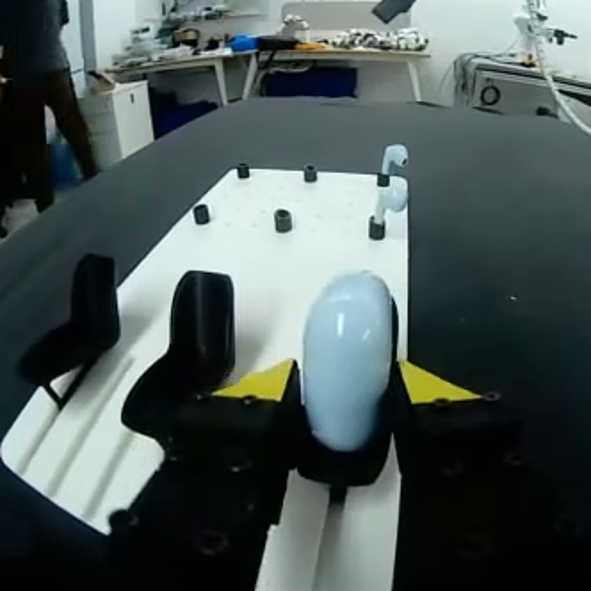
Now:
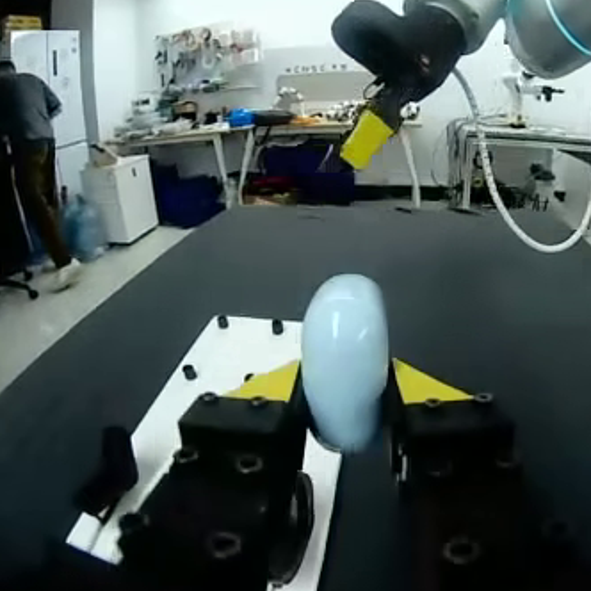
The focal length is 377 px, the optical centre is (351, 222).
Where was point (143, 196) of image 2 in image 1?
[140, 121]
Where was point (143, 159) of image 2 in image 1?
[141, 85]
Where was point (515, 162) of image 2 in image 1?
[522, 103]
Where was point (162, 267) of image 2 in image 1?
[168, 142]
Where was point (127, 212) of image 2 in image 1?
[123, 137]
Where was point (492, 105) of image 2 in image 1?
[501, 45]
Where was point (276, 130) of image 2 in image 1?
[280, 55]
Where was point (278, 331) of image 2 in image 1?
[311, 180]
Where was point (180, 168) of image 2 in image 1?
[179, 95]
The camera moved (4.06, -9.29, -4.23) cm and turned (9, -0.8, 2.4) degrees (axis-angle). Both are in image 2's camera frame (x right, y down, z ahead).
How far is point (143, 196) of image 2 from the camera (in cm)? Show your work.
In image 1: (140, 121)
Lens distortion: too large to triangulate
Depth by eye ≈ 262.5 cm
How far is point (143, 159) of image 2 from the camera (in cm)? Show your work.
In image 1: (141, 85)
Lens distortion: too large to triangulate
Depth by eye ≈ 260.1 cm
